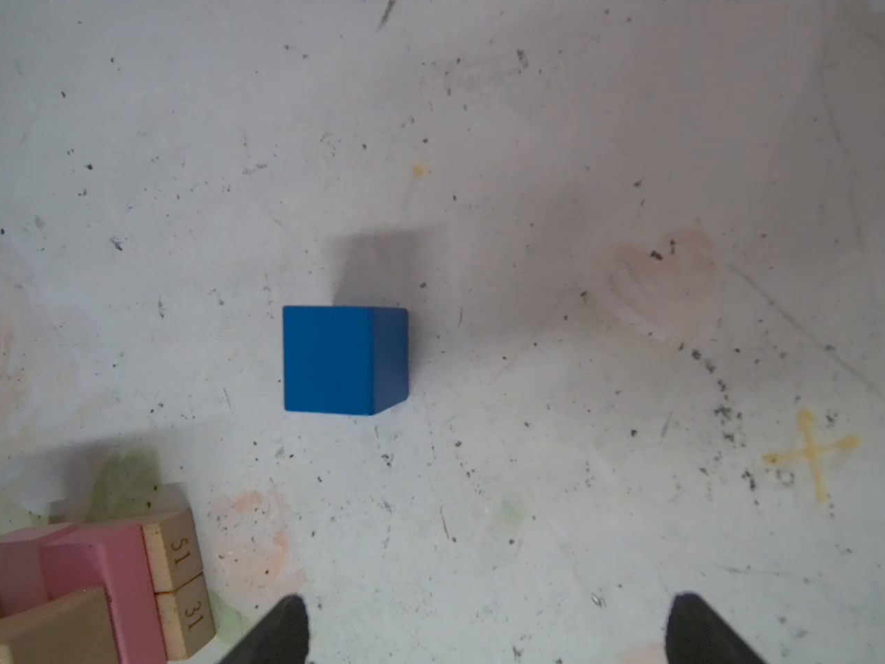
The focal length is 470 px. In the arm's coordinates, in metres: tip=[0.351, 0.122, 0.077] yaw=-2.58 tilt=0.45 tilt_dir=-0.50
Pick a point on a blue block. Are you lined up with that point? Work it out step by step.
Blue block: pixel (339, 360)
Going straight down, the gripper lands at: (528, 498)
Offset right in the picture ≈ -0.053 m
Offset up in the picture ≈ 0.046 m
Picture right, in the arm's axes = (cos(yaw), sin(yaw)) = (cos(-2.58), sin(-2.58)) = (-0.846, -0.533)
Picture up, in the arm's axes = (-sin(yaw), cos(yaw)) = (0.533, -0.846)
Move = offset right · picture right + offset up · picture up = -0.053 · (-0.846, -0.533) + 0.046 · (0.533, -0.846) = (0.069, -0.011) m
New position = tip + move = (0.351, 0.122) + (0.069, -0.011) = (0.420, 0.111) m
Distance to move = √(0.069² + (-0.011)²) = 0.070 m
Lined up (within 0.02 m)? 0.070 ≥ 0.02, so no
